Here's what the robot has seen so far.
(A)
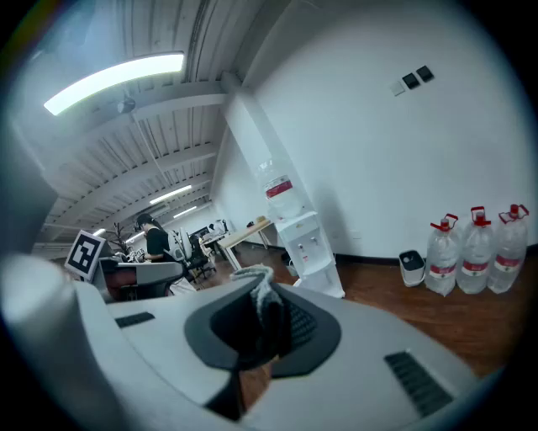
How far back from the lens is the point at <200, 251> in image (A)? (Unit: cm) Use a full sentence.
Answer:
The point at <200, 251> in image (A) sits 299 cm from the camera.
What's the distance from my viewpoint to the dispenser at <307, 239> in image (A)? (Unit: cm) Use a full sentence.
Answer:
The estimated depth of the dispenser at <307, 239> in image (A) from the camera is 85 cm.
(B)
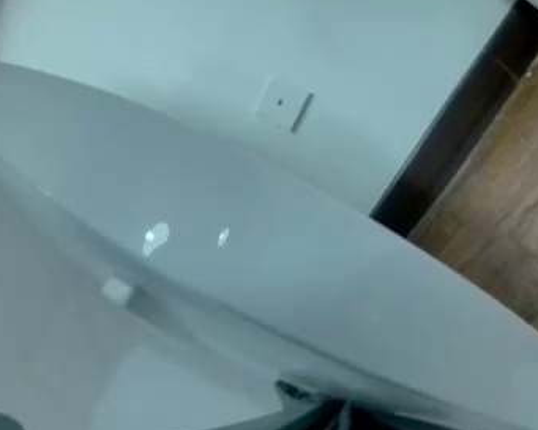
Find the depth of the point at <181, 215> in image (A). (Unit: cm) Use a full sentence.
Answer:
The camera sees the point at <181, 215> in image (A) at a depth of 407 cm.
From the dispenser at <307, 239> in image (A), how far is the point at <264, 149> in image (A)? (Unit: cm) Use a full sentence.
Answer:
The 3D distance between the dispenser at <307, 239> in image (A) and the point at <264, 149> in image (A) comes to 102 cm.
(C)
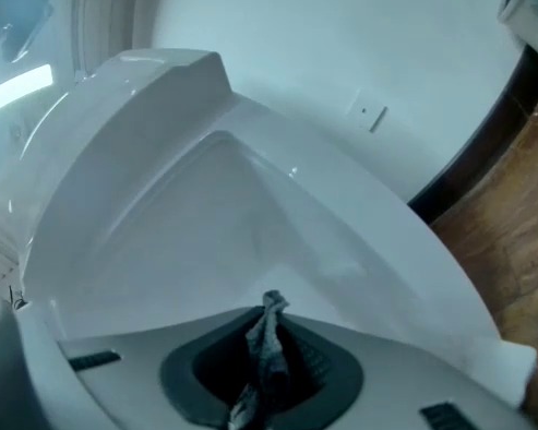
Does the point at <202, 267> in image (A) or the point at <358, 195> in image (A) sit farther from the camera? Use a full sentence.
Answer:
Of the point at <202, 267> in image (A) and the point at <358, 195> in image (A), the more remote from the camera is the point at <202, 267> in image (A).
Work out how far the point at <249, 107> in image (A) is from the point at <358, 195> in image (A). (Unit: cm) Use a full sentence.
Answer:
In the real scene, the point at <249, 107> in image (A) and the point at <358, 195> in image (A) are separated by 149 cm, point to point.
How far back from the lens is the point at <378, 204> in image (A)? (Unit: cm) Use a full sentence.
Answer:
The point at <378, 204> in image (A) appears at a camera distance of 85 cm.
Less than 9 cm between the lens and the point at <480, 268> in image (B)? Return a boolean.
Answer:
False
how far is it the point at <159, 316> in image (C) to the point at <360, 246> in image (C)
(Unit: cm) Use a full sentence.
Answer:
The segment joining the point at <159, 316> in image (C) and the point at <360, 246> in image (C) has a length of 27 cm.
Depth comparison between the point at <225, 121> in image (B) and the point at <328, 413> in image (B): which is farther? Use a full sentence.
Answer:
From the camera's viewpoint, the farther of the point at <225, 121> in image (B) and the point at <328, 413> in image (B) is the point at <225, 121> in image (B).
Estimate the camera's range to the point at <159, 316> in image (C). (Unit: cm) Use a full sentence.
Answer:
The z-distance from the camera to the point at <159, 316> in image (C) is 19 cm.
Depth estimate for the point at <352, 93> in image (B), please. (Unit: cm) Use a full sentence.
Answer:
Measured from the camera, the point at <352, 93> in image (B) is 44 cm away.
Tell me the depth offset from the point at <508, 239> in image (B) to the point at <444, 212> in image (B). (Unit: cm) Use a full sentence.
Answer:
The depth gap between the point at <508, 239> in image (B) and the farther point at <444, 212> in image (B) is 18 cm.
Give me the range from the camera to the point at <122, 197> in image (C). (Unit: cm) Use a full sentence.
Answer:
The camera sees the point at <122, 197> in image (C) at a depth of 10 cm.
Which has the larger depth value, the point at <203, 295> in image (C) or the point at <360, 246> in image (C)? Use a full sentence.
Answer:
Between the point at <203, 295> in image (C) and the point at <360, 246> in image (C), the object deeper in the scene is the point at <203, 295> in image (C).
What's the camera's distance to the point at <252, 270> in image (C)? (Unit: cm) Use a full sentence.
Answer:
Relative to the camera, the point at <252, 270> in image (C) sits at a depth of 24 cm.
